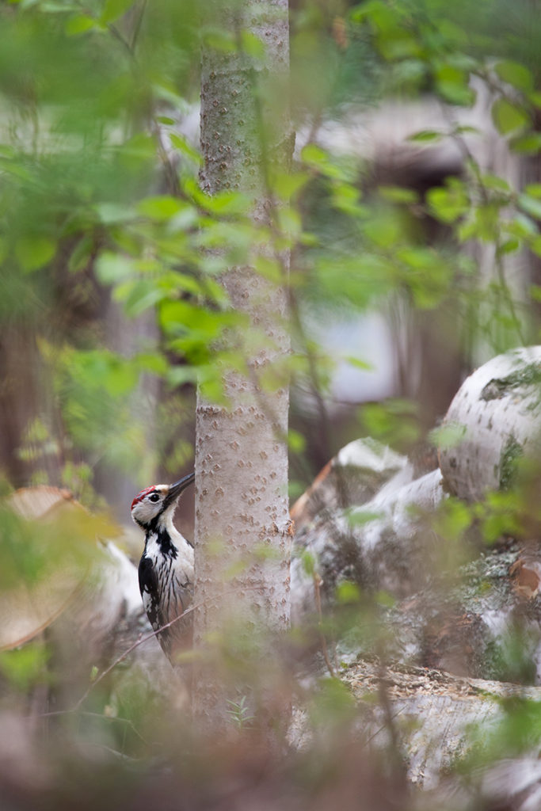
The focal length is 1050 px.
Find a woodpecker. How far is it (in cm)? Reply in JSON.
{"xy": [165, 564], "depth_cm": 136.5}
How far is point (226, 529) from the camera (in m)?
0.96
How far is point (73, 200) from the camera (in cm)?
70.2
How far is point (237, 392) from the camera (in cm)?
95.4
